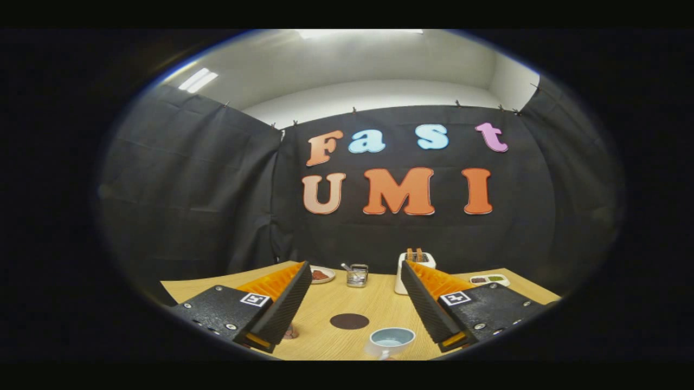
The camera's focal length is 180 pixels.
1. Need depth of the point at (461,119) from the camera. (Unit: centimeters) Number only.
71.7
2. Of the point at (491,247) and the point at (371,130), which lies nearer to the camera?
point at (491,247)
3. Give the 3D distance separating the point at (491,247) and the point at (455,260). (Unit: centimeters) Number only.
20.5
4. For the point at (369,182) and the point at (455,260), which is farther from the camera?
point at (369,182)
